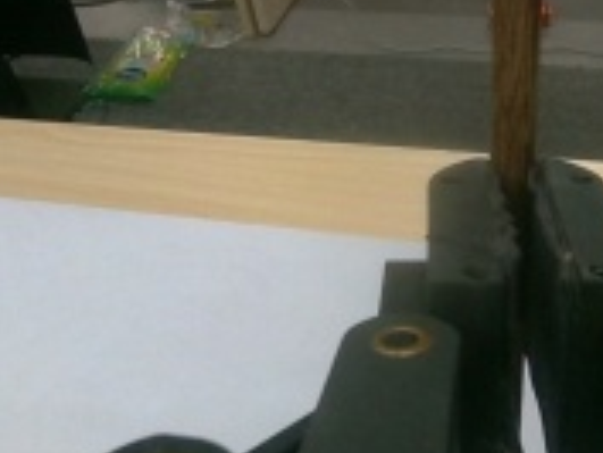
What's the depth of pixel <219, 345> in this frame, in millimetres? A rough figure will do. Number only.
344
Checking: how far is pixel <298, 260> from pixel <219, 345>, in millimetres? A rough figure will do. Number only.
55
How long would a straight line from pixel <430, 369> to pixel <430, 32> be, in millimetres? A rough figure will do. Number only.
1777
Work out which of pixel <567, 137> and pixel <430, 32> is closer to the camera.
pixel <567, 137>
